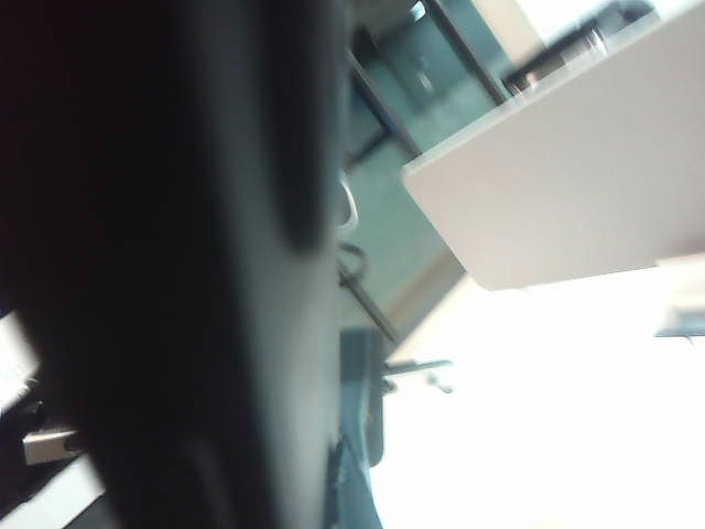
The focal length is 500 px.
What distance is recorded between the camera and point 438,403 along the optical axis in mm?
862

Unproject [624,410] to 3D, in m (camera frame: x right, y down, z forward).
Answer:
(0.306, 0.170, 0.581)

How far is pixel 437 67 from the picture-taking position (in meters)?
3.47

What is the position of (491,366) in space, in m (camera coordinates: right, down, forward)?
(0.226, 0.176, 0.854)

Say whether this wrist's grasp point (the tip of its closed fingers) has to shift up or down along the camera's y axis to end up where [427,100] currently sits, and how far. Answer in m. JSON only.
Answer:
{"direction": "up", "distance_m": 1.158}

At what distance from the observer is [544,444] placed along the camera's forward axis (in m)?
0.62

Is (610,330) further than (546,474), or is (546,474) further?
(610,330)

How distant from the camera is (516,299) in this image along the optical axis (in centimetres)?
101.3

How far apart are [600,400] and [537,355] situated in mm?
176

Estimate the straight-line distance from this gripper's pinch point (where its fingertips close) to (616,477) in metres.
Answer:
0.53

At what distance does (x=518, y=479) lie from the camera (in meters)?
0.59

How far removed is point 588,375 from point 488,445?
164 mm

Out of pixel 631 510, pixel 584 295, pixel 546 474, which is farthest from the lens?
pixel 584 295

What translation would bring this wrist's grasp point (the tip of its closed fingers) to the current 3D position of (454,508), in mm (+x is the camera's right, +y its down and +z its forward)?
(127, 267, 528)

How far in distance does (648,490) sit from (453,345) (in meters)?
0.55

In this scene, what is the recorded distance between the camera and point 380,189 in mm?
3366

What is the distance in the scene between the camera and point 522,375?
772mm

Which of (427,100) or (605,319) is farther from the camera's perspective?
(427,100)

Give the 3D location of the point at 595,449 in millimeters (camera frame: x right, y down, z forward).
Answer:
(263, 207, 559)

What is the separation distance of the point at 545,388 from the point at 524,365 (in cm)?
8.2

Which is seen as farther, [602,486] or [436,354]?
[436,354]

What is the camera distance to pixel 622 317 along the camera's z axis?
736 millimetres

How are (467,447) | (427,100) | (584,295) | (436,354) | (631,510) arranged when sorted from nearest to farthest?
(631,510), (467,447), (584,295), (436,354), (427,100)

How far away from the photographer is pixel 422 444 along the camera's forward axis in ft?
2.59

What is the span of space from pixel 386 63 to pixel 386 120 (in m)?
0.40

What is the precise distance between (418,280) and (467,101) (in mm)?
1308
